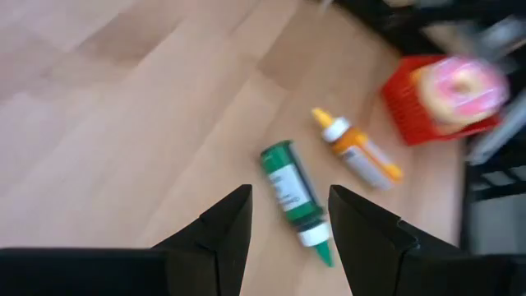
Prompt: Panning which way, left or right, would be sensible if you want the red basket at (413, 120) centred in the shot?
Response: Right.

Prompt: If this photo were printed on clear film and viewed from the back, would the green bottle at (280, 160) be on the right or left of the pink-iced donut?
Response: Right.

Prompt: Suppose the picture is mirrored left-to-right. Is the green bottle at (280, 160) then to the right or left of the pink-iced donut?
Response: Right.

